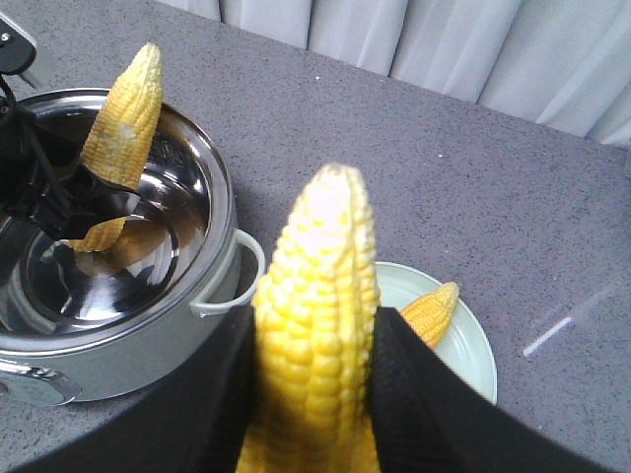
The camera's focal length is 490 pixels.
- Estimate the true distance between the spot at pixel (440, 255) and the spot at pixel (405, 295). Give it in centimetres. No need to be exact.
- Best guess: 7 cm.
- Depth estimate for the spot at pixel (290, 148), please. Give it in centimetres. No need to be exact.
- I'd say 58 cm.
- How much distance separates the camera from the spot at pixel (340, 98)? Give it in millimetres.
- That's 634 mm.
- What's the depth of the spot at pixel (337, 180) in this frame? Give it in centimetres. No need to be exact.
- I'd estimate 11 cm.
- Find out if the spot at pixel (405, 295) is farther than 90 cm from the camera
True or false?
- false
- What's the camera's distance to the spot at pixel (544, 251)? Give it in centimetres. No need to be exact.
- Close to 53 cm.
